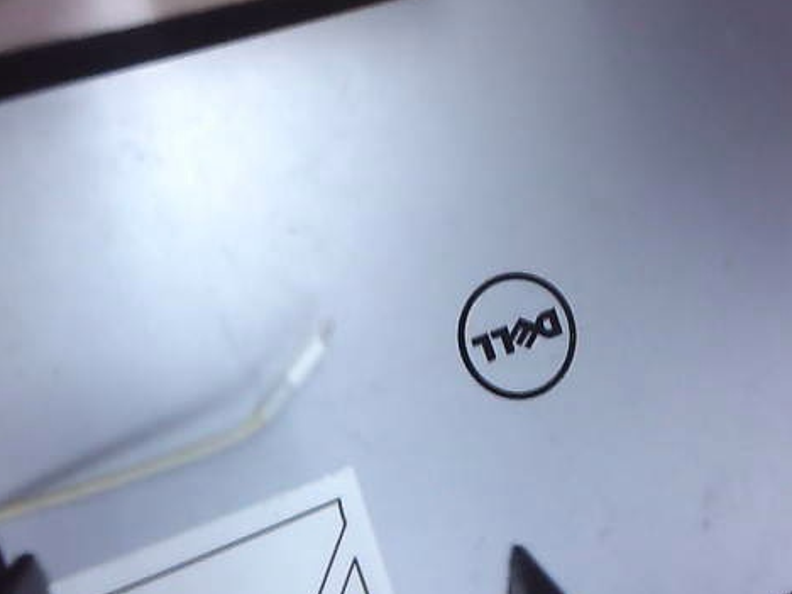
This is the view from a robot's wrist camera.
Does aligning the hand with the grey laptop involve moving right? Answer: yes
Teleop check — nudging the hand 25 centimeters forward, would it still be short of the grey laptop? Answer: no
